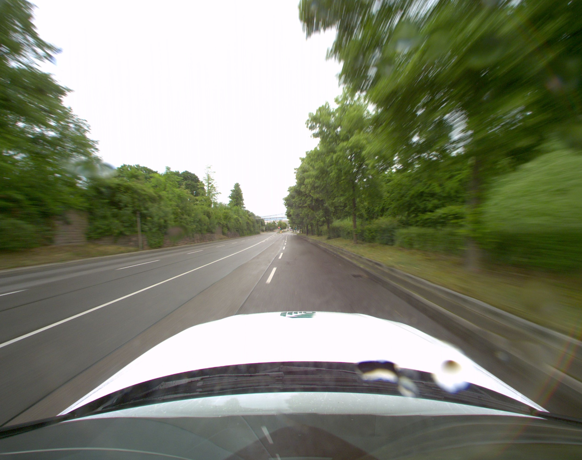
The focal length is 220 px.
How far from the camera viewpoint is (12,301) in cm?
504

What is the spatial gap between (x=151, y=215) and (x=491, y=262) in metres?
20.2

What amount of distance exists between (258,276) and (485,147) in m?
6.47

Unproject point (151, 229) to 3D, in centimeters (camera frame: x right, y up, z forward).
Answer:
(-1147, -3, 1740)

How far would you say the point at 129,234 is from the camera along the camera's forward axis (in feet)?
52.6

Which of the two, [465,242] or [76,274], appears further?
[76,274]

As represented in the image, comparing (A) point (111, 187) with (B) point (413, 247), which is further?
(A) point (111, 187)

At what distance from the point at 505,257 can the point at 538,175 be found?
31.2 feet

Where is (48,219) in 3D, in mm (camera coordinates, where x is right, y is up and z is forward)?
(-13215, 504, 11652)

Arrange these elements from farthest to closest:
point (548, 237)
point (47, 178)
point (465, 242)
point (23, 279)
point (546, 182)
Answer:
point (47, 178), point (546, 182), point (23, 279), point (465, 242), point (548, 237)

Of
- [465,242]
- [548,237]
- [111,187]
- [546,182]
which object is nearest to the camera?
[548,237]

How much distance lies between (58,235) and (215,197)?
83.2 ft

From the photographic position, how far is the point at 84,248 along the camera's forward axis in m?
13.1

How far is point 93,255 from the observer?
1232 cm

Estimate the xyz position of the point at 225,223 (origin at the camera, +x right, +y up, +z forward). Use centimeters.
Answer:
(-1301, 94, 4054)

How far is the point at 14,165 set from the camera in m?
10.1

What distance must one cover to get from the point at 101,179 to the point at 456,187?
23891mm

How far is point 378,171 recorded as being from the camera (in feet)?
27.9

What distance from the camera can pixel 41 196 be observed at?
1142cm

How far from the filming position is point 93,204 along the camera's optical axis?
14.8 meters

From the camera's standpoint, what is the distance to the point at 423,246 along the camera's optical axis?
8.10 meters

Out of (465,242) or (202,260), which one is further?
(202,260)

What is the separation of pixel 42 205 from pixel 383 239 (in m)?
18.0
